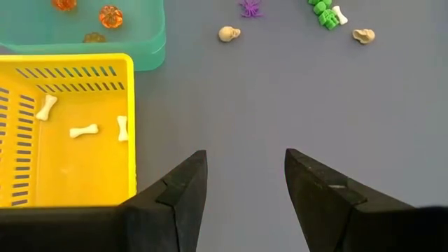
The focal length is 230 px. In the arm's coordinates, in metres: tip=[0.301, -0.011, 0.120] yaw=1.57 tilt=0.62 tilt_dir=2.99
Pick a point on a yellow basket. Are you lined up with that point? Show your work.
Yellow basket: at (14, 126)
Spot straight below the gripper: (220, 174)
Error right in the picture ≈ -0.178 m
Error up in the picture ≈ 0.038 m
Picture right, in the arm's axes = (cos(yaw), sin(yaw)) = (cos(1.57), sin(1.57)) = (0.001, 1.000)
Picture up, in the arm's axes = (-sin(yaw), cos(yaw)) = (-1.000, 0.001)
Move = error right × picture right + error up × picture up = -0.178 × (0.001, 1.000) + 0.038 × (-1.000, 0.001) = (-0.038, -0.178) m
New position = tip + move = (0.301, -0.011) + (-0.038, -0.178) = (0.263, -0.189) m
Length of the move = √((-0.038)² + (-0.178)²) = 0.182 m
Lined up (within 0.02 m)? 0.182 ≥ 0.02, so no
